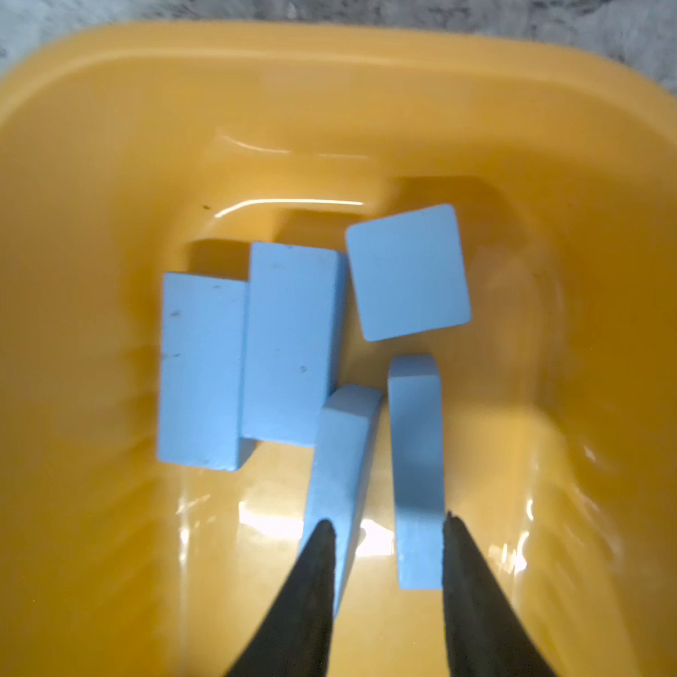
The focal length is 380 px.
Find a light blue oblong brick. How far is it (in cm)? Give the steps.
Location: (296, 276)
Endpoints: (246, 341), (339, 348)
Apparent size = √((339 − 246)² + (348 − 341)²) = 93 px
True size ≈ 3.0 cm
Depth = focal length × true size / apparent size = 380 × 3.0 / 93 = 12.3 cm
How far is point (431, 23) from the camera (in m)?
0.127
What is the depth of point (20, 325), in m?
0.091
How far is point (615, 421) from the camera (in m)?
0.105
